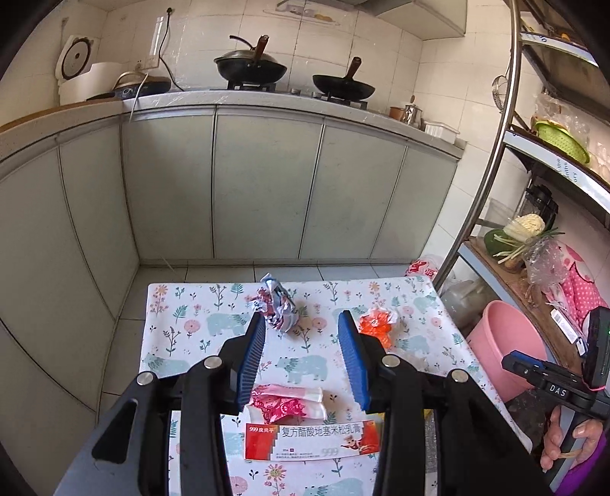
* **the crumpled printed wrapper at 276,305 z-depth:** 0.292 m
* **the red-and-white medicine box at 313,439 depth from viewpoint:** 0.182 m
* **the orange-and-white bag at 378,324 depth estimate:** 0.303 m
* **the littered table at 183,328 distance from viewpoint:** 0.279 m
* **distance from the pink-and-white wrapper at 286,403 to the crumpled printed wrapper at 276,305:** 0.123 m
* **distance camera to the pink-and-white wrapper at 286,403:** 0.206 m
